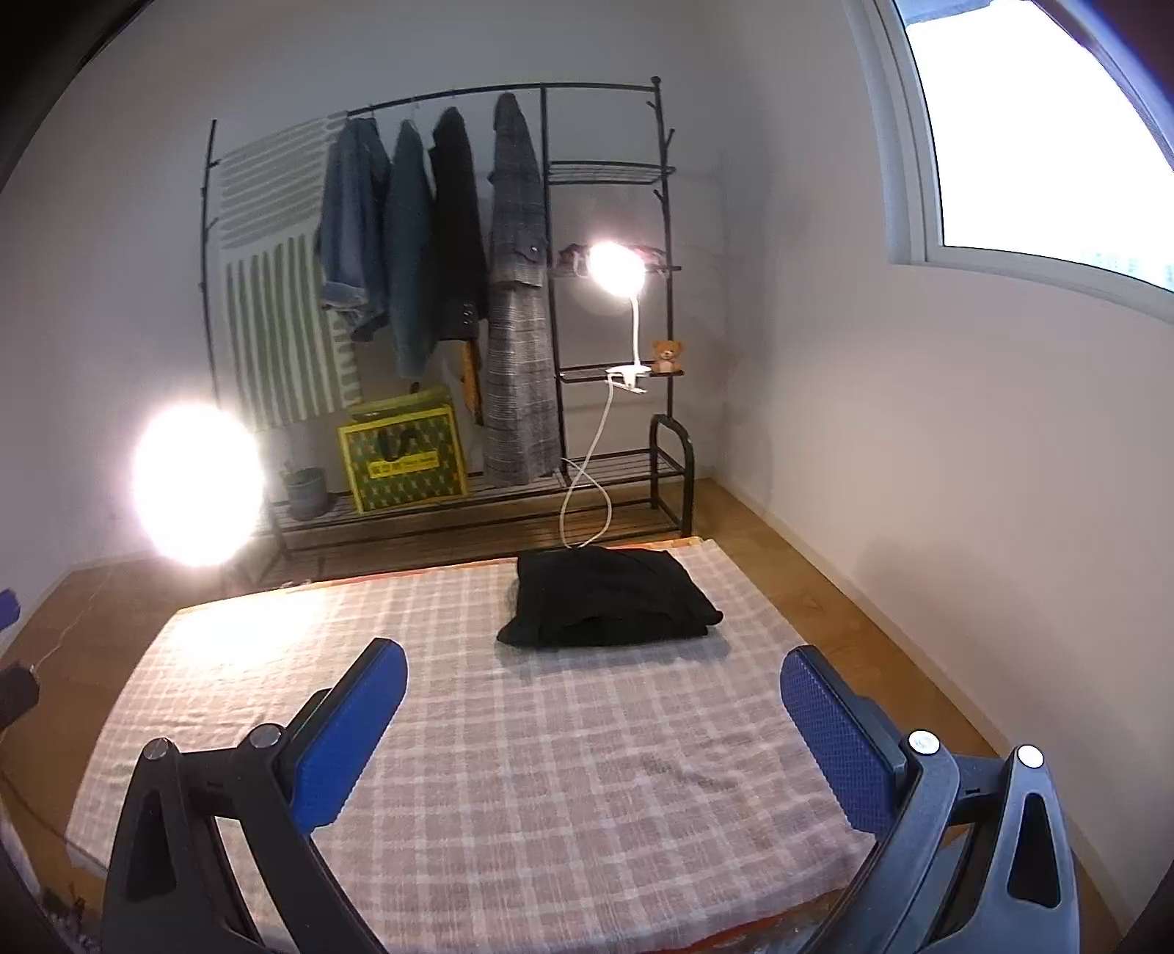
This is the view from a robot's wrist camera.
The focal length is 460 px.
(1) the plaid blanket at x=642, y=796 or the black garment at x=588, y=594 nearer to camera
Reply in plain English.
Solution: Between the plaid blanket at x=642, y=796 and the black garment at x=588, y=594, the one closer to the camera is the plaid blanket.
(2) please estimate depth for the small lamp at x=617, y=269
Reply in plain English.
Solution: The camera is separated from the small lamp at x=617, y=269 by 0.941 m.
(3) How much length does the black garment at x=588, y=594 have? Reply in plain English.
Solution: Physically, the black garment at x=588, y=594 is about 0.263 m in length.
